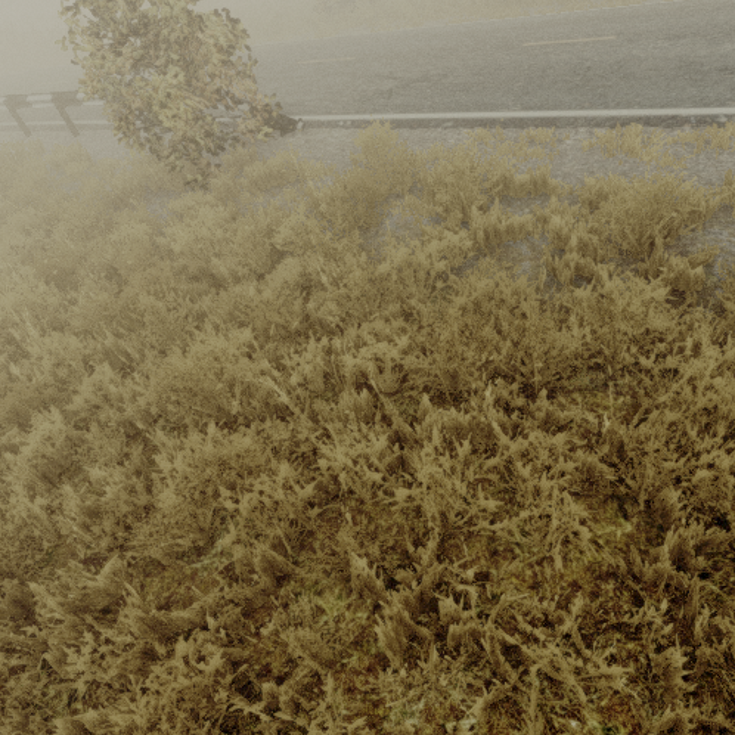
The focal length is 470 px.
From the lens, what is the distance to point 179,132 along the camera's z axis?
6.69 metres

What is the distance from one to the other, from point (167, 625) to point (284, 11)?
977 inches

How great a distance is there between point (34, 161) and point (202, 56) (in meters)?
4.43

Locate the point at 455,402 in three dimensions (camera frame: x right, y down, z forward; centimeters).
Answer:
(71, 27, 371)

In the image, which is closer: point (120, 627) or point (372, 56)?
point (120, 627)

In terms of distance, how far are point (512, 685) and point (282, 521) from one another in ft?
5.00

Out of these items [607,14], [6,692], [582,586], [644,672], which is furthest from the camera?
[607,14]

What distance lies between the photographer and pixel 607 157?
5.73 metres

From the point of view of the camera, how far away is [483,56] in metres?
9.28

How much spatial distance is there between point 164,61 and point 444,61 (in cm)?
569

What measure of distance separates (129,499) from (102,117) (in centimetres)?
1236

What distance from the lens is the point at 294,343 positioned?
14.1 feet

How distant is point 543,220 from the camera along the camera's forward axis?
4.82 meters

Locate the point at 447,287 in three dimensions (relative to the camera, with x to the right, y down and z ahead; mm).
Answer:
(830, -820, 4736)

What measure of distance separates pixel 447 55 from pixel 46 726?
461 inches

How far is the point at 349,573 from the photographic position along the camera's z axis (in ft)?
9.32

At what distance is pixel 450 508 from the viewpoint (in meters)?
2.80

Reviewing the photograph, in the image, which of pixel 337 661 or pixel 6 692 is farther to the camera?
pixel 6 692

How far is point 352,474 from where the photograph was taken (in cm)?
301

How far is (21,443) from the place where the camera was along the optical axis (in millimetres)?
3978

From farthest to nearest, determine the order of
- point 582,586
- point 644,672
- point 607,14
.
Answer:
point 607,14 > point 582,586 > point 644,672

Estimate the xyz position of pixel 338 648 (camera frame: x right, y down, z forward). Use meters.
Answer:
(-0.14, 1.50, 2.58)

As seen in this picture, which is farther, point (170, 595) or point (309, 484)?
point (170, 595)
